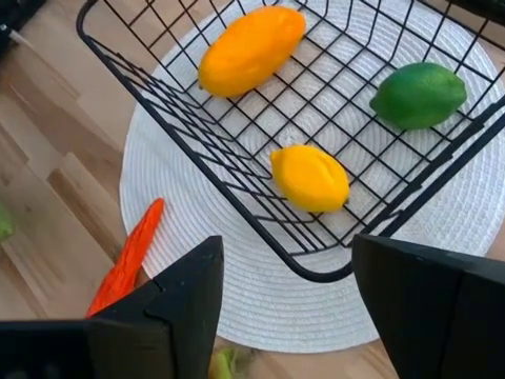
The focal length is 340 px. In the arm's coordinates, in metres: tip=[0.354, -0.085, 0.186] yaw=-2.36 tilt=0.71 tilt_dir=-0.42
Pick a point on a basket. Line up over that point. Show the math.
Basket: pixel (231, 138)
Spot straight below the gripper: (319, 266)
Error right in the picture ≈ -0.095 m
Error up in the picture ≈ 0.137 m
Picture right, in the arm's axes = (cos(yaw), sin(yaw)) = (cos(-2.36), sin(-2.36)) = (-0.710, -0.704)
Picture up, in the arm's axes = (-sin(yaw), cos(yaw)) = (0.704, -0.710)
Move = error right · picture right + error up · picture up = -0.095 · (-0.710, -0.704) + 0.137 · (0.704, -0.710) = (0.164, -0.030) m
New position = tip + move = (0.354, -0.085) + (0.164, -0.030) = (0.518, -0.115) m
Distance to move = √(0.164² + (-0.030)²) = 0.167 m
Lined up before moving (within 0.02 m)? 0.167 ≥ 0.02, so no
